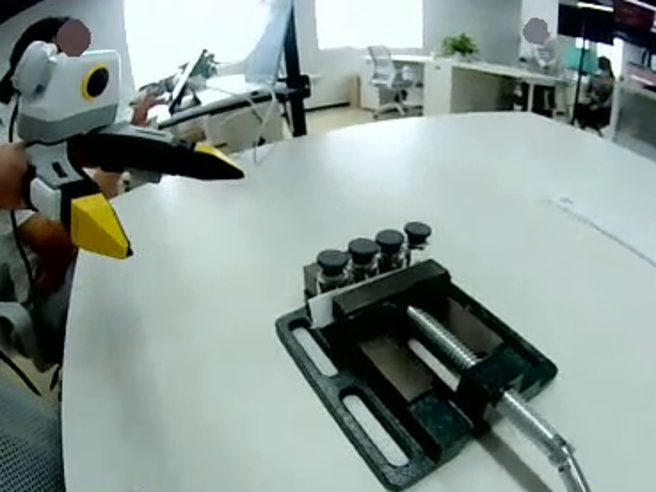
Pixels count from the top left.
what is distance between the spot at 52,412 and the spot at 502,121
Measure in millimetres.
983
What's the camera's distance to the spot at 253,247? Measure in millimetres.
361
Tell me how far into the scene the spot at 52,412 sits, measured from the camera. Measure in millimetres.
217
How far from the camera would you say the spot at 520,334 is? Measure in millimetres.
226
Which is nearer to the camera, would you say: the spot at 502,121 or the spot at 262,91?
spot at 262,91
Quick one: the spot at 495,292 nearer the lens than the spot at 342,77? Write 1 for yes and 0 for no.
1
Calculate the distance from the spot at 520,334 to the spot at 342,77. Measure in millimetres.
4674
